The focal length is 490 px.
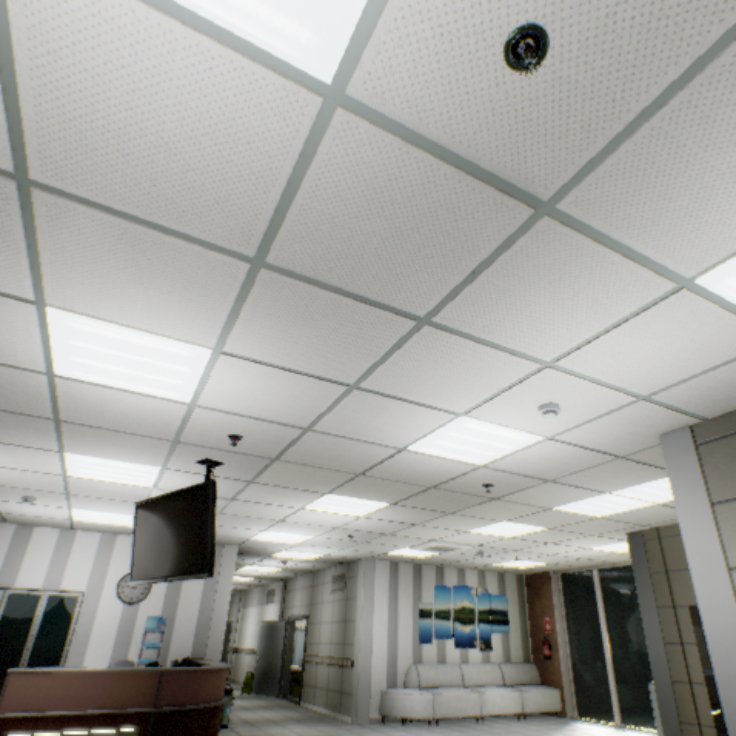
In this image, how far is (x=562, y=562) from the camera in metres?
11.2

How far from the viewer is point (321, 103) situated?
1.83 metres

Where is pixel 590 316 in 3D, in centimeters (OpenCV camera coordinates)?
(130, -29, 282)

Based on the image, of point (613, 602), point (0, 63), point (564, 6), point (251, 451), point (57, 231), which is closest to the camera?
point (564, 6)

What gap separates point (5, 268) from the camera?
2745 mm

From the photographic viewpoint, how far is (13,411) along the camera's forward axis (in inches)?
177

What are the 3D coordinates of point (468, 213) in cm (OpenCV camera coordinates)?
(46, -68, 221)

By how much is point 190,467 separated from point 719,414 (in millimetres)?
5284

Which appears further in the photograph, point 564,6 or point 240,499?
point 240,499

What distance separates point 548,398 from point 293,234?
239cm

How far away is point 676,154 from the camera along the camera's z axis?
74.5 inches

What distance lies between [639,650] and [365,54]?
12.5 m

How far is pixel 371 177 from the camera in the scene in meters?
2.09

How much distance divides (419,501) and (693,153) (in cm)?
549

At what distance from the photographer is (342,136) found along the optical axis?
1.93m

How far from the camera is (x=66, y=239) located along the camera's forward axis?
2.52m

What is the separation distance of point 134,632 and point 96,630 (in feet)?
2.04

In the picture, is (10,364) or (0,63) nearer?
(0,63)

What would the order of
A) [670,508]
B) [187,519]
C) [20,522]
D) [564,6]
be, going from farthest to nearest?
[20,522] → [670,508] → [187,519] → [564,6]

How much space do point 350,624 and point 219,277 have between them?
10809 mm

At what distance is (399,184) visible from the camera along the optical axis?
2103mm

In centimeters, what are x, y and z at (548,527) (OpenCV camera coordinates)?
(300, 265, 785)

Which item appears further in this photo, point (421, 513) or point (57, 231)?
point (421, 513)
